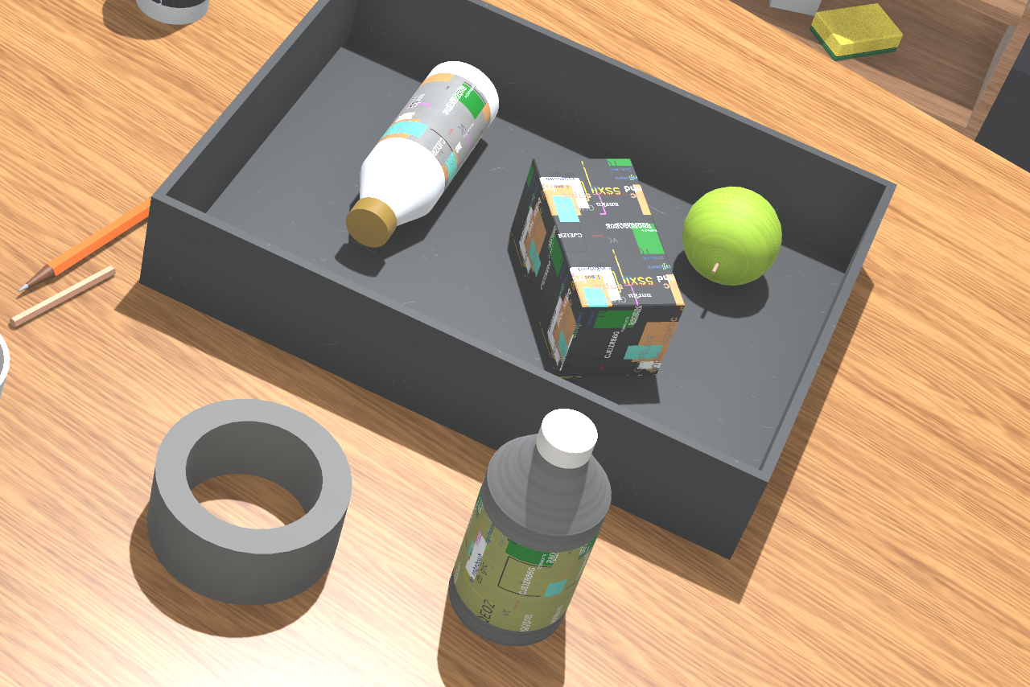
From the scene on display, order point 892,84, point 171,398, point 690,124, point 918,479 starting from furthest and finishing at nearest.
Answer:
point 892,84
point 690,124
point 918,479
point 171,398

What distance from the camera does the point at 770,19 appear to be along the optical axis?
2.504 meters

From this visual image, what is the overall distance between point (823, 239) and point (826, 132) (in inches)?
5.09

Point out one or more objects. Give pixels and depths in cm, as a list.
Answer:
- pencil (90,244): 132.2 cm
- bottle (531,532): 112.8 cm

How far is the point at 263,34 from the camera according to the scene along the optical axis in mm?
1508

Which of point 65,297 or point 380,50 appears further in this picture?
point 380,50

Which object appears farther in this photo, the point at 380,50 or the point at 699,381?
the point at 380,50

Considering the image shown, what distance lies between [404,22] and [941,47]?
120.5cm

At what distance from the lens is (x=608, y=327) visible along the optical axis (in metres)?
1.316

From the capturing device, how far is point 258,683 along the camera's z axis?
1148mm

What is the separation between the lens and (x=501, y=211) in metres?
1.436

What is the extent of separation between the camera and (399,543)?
1232mm

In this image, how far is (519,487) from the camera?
1.127 m

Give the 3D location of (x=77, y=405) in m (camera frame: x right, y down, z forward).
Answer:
(-0.255, 0.036, 1.248)

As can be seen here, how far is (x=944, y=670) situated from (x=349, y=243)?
18.07 inches

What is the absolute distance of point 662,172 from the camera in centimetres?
149.5

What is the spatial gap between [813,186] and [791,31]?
3.551 feet

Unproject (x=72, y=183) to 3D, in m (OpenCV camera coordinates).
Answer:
(-0.283, -0.103, 1.368)
